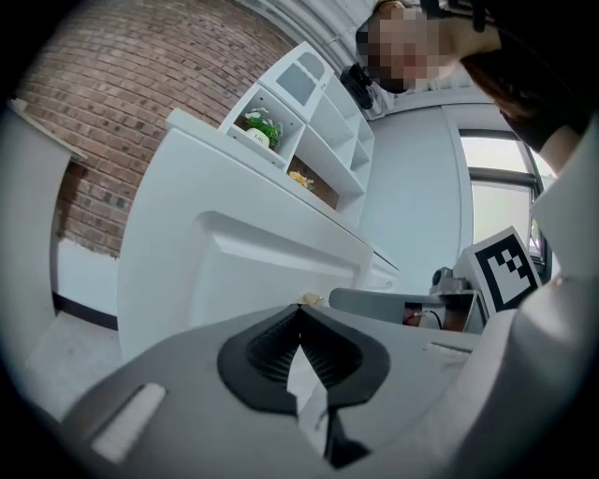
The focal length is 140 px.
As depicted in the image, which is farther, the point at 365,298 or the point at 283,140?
the point at 283,140

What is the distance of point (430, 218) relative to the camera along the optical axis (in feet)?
2.900

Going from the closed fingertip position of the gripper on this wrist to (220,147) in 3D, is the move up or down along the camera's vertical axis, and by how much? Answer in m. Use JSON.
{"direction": "up", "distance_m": 0.127}

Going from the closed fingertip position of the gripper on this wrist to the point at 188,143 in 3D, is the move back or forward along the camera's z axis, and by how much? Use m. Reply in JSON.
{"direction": "back", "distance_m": 0.031}

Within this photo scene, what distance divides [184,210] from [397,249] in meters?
1.281

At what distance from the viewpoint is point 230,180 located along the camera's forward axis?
0.348 feet

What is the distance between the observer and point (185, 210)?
0.283 feet

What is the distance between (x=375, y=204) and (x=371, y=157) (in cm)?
43.6

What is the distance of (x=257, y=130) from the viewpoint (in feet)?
1.577

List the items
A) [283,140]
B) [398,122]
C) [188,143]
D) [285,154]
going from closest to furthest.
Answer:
[188,143] < [285,154] < [283,140] < [398,122]

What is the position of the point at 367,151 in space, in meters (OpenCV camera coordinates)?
(0.621, -0.780, 1.096)

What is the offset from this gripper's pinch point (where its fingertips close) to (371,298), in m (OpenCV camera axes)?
(0.055, 0.002, 0.000)

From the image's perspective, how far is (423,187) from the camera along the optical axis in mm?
967

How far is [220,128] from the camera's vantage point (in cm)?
35.5

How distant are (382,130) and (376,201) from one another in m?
1.095

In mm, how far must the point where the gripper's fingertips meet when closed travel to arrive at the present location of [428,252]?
1210

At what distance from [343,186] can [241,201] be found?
3.566 feet

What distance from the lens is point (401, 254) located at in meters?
0.973

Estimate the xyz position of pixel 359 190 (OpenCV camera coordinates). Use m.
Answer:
(0.470, -0.358, 1.014)

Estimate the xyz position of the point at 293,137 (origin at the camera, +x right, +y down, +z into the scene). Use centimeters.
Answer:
(-2.7, -47.0, 58.4)

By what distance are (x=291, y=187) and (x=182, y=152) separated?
0.350 feet

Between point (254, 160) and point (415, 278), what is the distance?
48.28 inches

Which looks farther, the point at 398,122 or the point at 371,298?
the point at 398,122

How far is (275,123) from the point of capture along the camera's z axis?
578mm

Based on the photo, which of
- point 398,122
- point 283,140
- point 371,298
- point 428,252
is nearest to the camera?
point 371,298

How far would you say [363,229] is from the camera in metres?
1.258

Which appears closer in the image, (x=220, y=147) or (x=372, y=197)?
(x=220, y=147)
